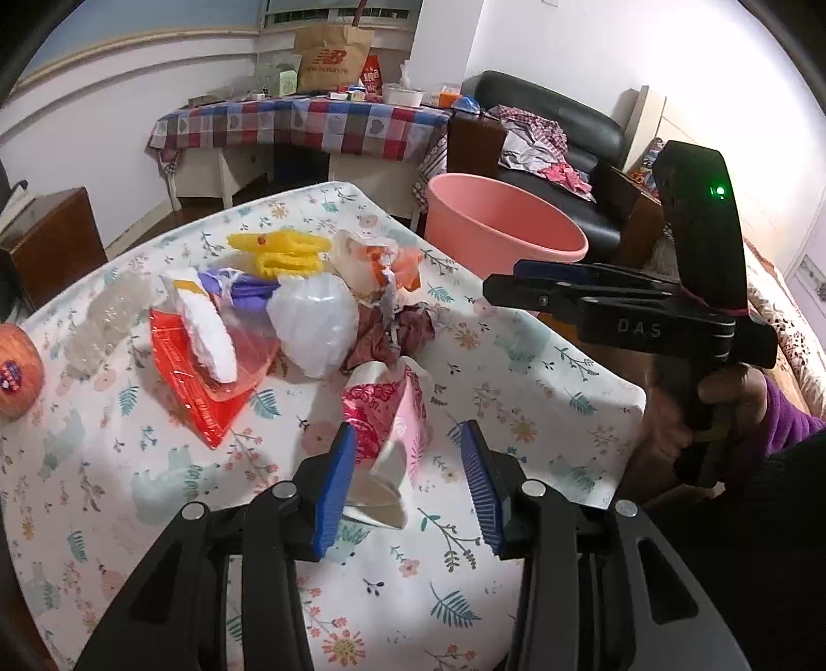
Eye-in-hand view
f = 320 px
- If this photo were mirrored horizontally, would the orange-and-white wrapper near (x=382, y=260) appear to the right or left of the red packet near (x=202, y=372)?
1) left
2) right
- 1
- If the robot pushed the orange-and-white wrapper near (x=382, y=260) sideways toward the red packet near (x=202, y=372), would it push to the right or left, as seen by the camera?
1) left
2) right
- 1
- Pushing the yellow wrapper near (x=283, y=246) leftward: does that bring it nearer the image centre?
1) yes
2) no
- 2
- If a ripple spread out evenly in all directions from the camera, which object would it pass second, the red packet near (x=202, y=372) or the orange-and-white wrapper near (x=382, y=260)?
1) the orange-and-white wrapper
2) the red packet
- 1
